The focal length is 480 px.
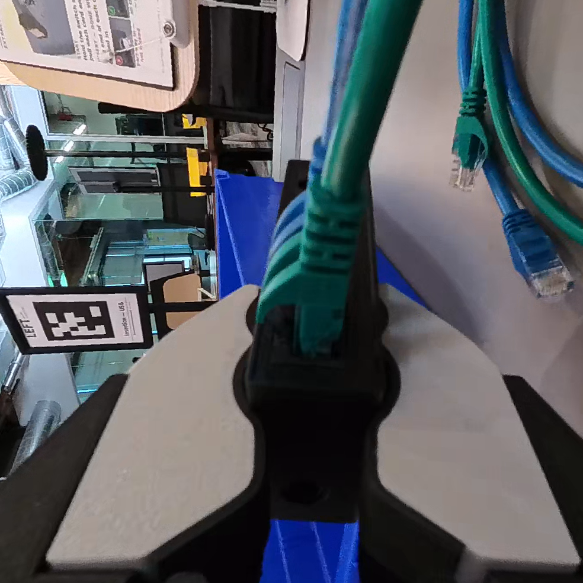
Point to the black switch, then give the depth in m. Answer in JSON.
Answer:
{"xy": [319, 399], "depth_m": 0.082}

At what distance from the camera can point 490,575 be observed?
0.057 meters

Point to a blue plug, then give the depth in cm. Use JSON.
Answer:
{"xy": [540, 260], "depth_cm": 16.2}

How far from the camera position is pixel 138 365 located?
0.096m

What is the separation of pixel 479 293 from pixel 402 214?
9.5 centimetres

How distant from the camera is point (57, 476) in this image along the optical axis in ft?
0.240

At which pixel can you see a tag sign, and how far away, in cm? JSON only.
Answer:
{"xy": [76, 322], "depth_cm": 115.4}

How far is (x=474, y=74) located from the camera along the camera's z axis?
0.197 m

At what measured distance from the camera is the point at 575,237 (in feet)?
0.494

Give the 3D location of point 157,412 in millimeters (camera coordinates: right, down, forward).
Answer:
(-23, 22, 85)

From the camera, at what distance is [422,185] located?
269 millimetres

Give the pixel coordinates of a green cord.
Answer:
(319,282)

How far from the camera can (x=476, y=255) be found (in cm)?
21.7

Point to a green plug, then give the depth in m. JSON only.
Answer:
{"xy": [468, 153], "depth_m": 0.197}

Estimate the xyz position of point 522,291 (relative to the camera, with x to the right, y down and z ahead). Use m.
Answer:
(0.094, 0.001, 0.187)

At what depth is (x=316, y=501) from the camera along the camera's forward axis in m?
0.096

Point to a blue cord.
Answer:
(285, 230)
